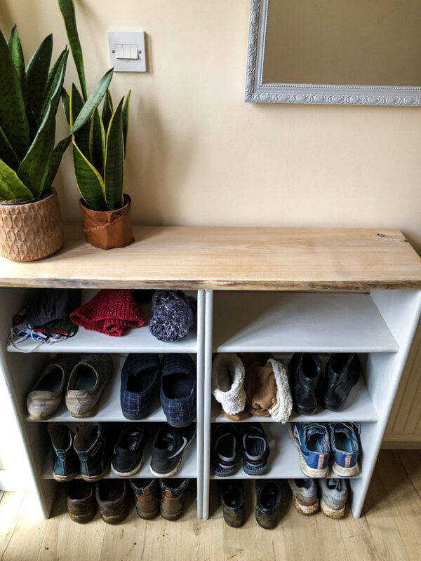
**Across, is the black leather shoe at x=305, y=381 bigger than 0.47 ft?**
no

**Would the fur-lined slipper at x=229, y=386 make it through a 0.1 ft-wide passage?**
no

